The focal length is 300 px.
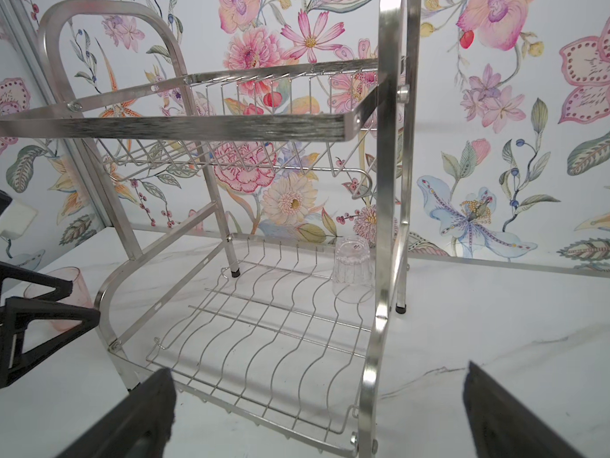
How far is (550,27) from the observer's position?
15.01 inches

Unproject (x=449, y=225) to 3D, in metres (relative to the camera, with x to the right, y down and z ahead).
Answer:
(0.285, -0.009, 0.571)

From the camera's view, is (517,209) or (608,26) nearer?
(608,26)

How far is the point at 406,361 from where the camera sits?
0.394m

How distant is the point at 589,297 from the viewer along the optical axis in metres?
0.439

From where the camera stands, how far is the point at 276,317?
483 millimetres

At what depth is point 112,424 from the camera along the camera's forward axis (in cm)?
7.4

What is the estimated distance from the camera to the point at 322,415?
35.2cm

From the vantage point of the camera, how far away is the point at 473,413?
9.0cm

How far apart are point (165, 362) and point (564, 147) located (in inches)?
26.71

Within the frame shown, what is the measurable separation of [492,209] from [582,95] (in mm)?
203

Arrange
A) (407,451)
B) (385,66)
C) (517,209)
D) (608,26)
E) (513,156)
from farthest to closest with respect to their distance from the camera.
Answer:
(517,209) > (513,156) > (608,26) > (407,451) > (385,66)

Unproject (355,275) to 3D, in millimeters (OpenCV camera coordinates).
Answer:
(68, 57, 395)

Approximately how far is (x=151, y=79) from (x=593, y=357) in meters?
0.859

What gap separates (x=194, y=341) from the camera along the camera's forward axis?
463 mm

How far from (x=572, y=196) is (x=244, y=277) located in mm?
590

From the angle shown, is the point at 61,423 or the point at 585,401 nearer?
the point at 585,401

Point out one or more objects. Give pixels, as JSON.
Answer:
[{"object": "clear tumbler", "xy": [352, 267]}]
